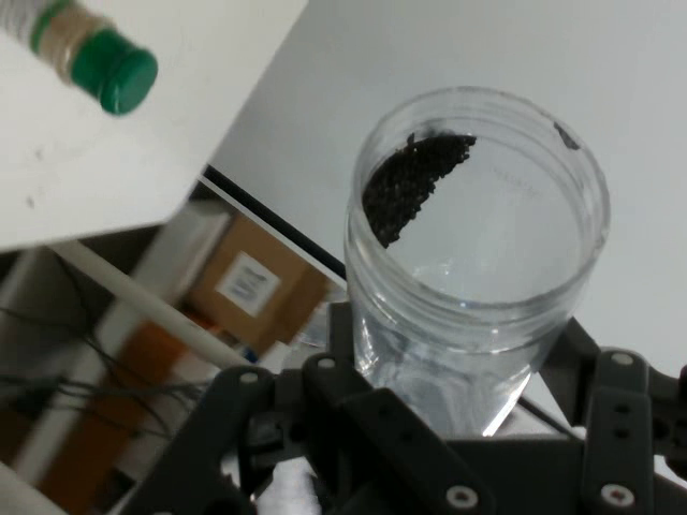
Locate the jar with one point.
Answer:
[483,268]

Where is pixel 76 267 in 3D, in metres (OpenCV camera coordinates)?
(-0.511, 0.021, 1.248)

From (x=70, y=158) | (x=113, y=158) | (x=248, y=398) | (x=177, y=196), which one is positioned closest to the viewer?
(x=248, y=398)

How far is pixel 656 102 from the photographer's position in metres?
0.885

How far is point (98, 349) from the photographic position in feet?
3.928

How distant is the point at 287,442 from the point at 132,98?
0.760ft

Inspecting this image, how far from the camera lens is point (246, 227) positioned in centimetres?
129.4

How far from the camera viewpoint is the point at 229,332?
1347mm

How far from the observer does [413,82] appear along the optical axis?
98.0 cm

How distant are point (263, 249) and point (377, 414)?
1.194 metres

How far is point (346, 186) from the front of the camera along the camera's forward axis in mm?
1059

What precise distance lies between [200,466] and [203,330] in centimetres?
104.1

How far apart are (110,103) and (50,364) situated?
126.7 centimetres

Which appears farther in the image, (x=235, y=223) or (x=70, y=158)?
(x=235, y=223)

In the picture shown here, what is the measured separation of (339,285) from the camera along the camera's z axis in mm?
1280

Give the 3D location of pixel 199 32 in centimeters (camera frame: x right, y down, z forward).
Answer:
(-12.4, -19.1, 55.6)

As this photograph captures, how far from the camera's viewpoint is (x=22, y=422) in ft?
5.115

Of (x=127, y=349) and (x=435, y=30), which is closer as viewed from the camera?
(x=435, y=30)
